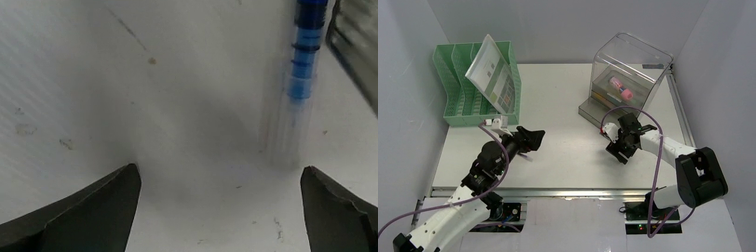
Q: Along the gripper's pointing direction, would the blue pen at column 308, row 34 lie beyond a 0.04 m advance? (Y/N)
A: N.
Q: Gripper aimed at the blue pen at column 308, row 34, within 0.03 m? (Y/N)
A: N.
